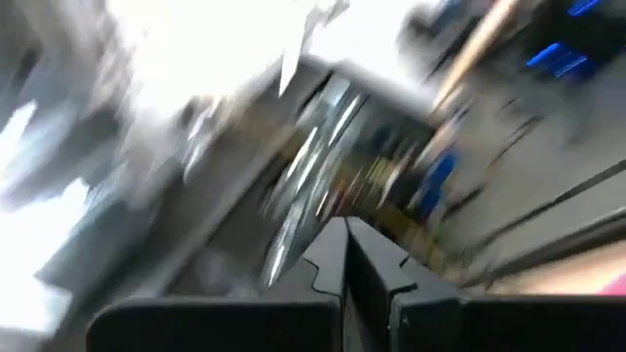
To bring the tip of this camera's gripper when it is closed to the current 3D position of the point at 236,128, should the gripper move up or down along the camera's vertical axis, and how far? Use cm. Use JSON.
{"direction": "up", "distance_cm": 50.3}

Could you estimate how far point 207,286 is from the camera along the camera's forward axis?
3.112 metres

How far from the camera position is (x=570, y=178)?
1.957 metres

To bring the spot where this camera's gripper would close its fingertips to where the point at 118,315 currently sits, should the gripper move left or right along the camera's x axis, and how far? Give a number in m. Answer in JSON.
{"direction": "left", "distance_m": 0.032}

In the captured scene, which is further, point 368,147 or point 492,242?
point 368,147

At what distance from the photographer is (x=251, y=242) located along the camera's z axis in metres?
3.219

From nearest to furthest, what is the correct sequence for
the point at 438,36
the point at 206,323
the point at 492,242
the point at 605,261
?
the point at 206,323, the point at 605,261, the point at 492,242, the point at 438,36

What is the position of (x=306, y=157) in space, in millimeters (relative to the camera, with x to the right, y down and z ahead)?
(-133, -193, 3247)

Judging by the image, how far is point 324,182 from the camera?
324.6cm

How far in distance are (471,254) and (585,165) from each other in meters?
1.041

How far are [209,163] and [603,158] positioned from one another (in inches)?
120.91

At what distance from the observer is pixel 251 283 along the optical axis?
3.129 meters

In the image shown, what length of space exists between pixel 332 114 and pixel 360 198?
0.903m

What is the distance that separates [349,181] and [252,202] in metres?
1.026

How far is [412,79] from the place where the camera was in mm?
3111

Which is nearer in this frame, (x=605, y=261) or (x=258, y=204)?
(x=605, y=261)

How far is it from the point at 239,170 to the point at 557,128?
110.27 inches

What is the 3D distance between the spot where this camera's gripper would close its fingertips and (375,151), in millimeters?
3221

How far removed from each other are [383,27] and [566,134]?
177.5 centimetres

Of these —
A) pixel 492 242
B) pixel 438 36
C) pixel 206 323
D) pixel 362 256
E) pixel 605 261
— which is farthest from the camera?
pixel 438 36

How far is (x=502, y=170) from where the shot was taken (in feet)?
9.749

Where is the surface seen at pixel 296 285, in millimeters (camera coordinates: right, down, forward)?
(-5, 21, 63)

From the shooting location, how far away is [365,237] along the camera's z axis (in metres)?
0.087

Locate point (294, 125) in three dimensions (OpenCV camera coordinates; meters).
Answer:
(-0.249, -0.516, 3.205)

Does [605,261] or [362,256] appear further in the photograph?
[605,261]

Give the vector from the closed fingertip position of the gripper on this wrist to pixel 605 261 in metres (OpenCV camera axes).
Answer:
(0.301, 0.074, 0.234)

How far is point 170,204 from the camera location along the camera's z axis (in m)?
3.169
